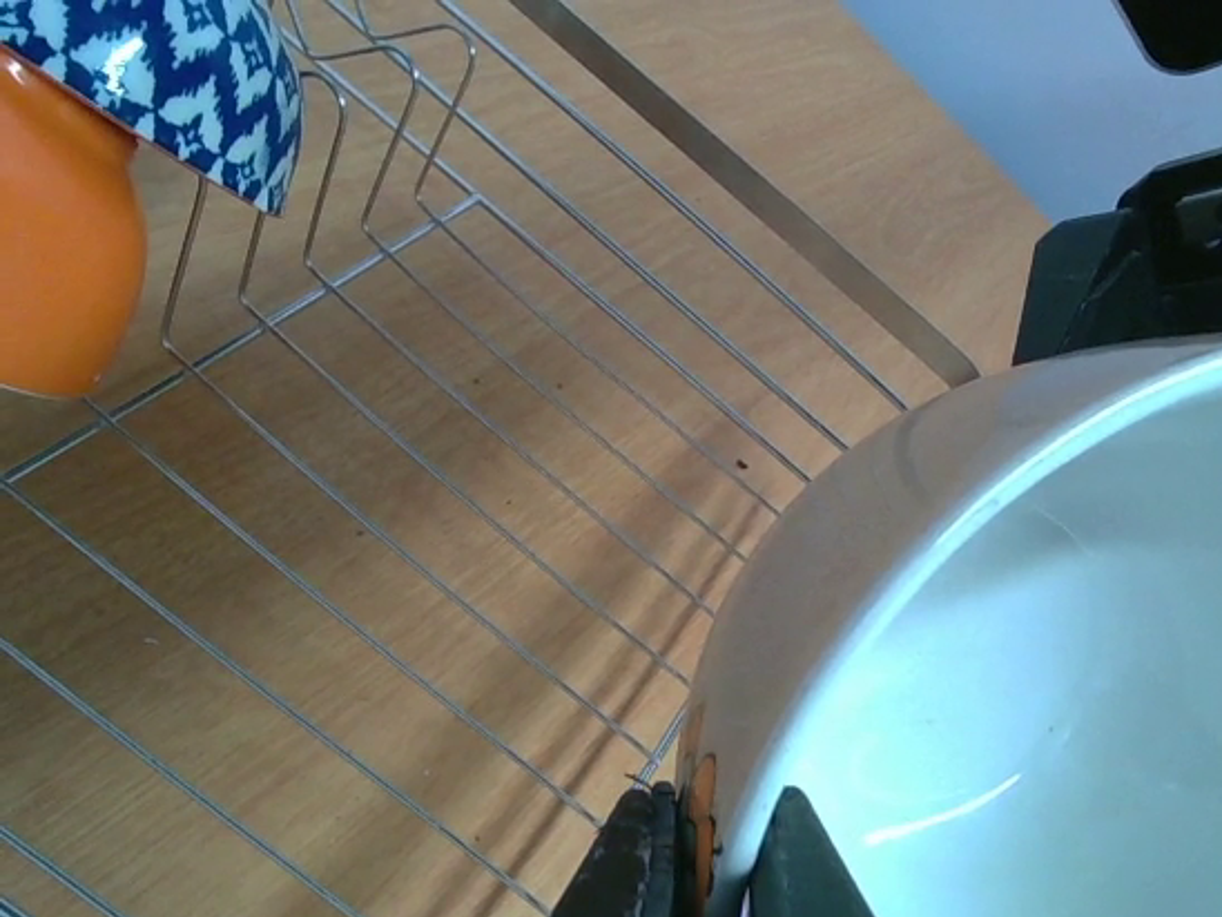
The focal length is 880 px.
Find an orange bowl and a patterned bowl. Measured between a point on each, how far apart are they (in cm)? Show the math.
Orange bowl: pixel (72, 213), depth ≈ 19.3 cm
Patterned bowl: pixel (195, 76), depth ≈ 20.1 cm
Offset across the image ≈ 4.1 cm
Depth offset = 20.1 − 19.3 = 0.8 cm
Straight-line distance = √(offset across the image² + depth offset²) = √(4.1² + 0.8²) = 4.2 cm
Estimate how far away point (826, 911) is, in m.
0.065
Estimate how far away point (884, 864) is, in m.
0.142
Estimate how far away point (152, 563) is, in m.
0.265
